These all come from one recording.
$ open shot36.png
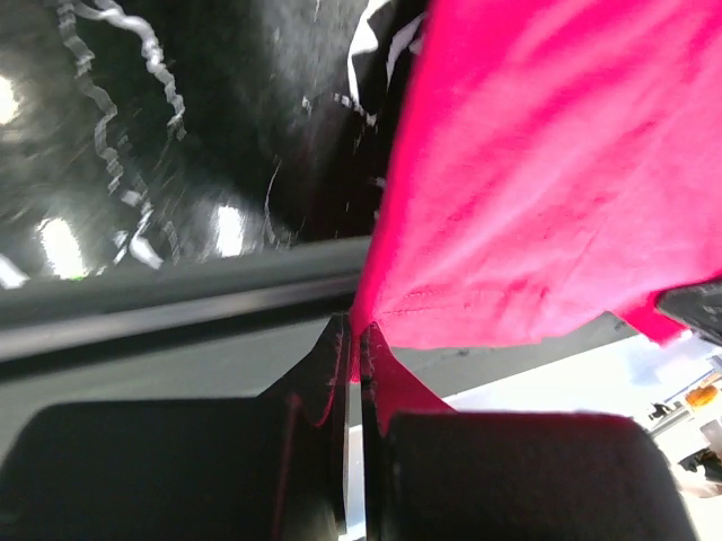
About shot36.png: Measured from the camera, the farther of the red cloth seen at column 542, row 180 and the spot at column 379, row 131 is the red cloth seen at column 542, row 180.
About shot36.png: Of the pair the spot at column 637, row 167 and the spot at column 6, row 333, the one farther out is the spot at column 637, row 167.
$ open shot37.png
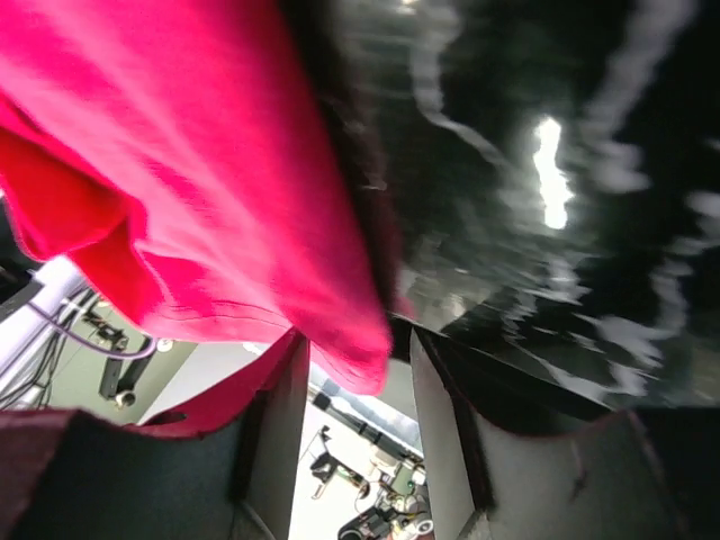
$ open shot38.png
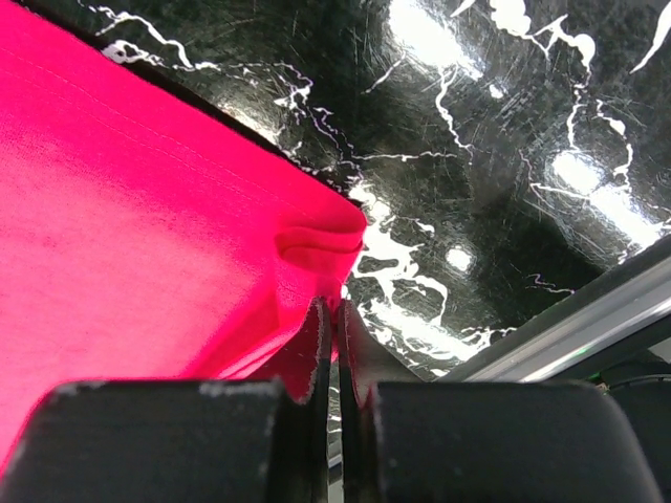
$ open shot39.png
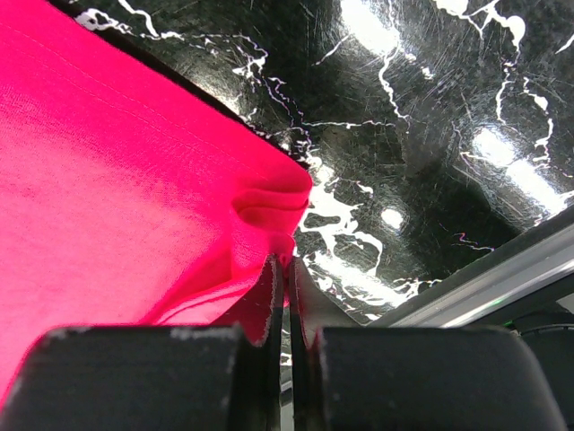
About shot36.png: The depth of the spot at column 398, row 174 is 0.130 m.
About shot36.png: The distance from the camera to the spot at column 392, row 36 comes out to 0.108 m.
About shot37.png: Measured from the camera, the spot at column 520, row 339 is 0.084 m away.
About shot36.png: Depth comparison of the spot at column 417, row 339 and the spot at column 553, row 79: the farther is the spot at column 417, row 339.
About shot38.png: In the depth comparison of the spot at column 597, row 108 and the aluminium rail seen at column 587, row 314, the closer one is the spot at column 597, row 108.
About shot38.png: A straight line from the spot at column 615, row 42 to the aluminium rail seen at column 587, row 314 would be 0.149 m long.
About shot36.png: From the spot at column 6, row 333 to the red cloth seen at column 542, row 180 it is 0.175 m.
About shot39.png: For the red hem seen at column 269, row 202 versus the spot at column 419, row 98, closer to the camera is the spot at column 419, row 98.
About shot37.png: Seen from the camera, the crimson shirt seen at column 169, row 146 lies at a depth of 0.078 m.
